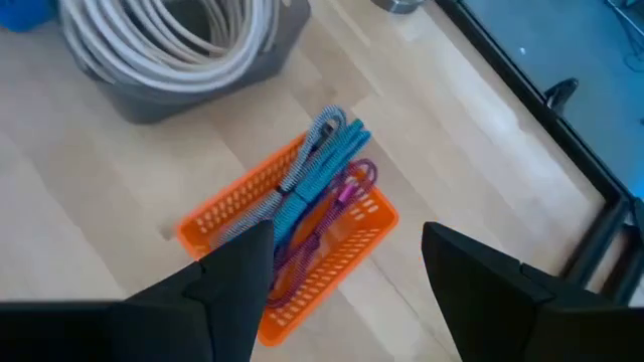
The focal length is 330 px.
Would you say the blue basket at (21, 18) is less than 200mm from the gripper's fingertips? no
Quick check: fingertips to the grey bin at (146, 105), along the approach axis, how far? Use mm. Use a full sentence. Counting only the direction the gripper points, the grey bin at (146, 105) is ahead of the jaw tips by 197mm.
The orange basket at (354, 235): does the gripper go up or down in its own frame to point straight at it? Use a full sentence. For pointing at the orange basket at (354, 235), the required vertical shift in the gripper's frame is down.
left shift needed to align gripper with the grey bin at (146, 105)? yes
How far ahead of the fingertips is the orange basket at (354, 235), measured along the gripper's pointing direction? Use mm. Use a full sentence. The approach-axis offset between the TCP and the orange basket at (354, 235) is 180mm.
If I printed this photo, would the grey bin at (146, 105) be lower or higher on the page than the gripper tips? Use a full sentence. The grey bin at (146, 105) is higher in the photo.
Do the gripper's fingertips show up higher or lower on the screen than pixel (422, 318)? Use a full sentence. The gripper's fingertips are higher in the image.
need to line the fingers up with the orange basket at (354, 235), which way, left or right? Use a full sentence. With respect to the fingers, the orange basket at (354, 235) is located on the right.
